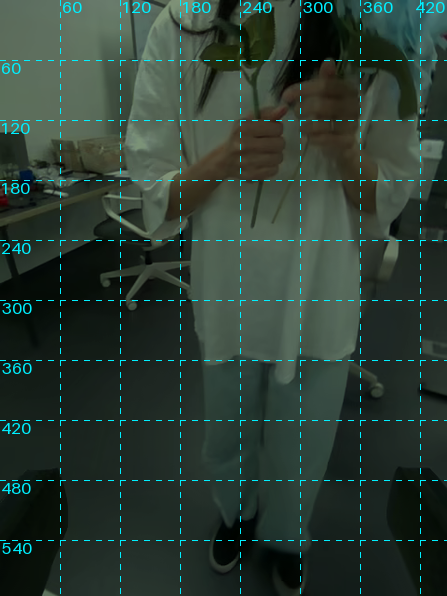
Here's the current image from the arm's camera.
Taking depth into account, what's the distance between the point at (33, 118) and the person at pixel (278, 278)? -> 8.4 ft.
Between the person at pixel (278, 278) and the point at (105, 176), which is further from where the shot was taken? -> The point at (105, 176).
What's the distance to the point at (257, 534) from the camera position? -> 3.4 ft.
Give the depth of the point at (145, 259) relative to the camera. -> 8.4 ft.
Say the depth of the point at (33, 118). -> 8.0 ft.
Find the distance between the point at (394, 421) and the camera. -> 5.1 ft.
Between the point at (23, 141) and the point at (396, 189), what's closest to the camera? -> The point at (396, 189).
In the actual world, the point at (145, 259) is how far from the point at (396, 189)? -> 7.2 ft.
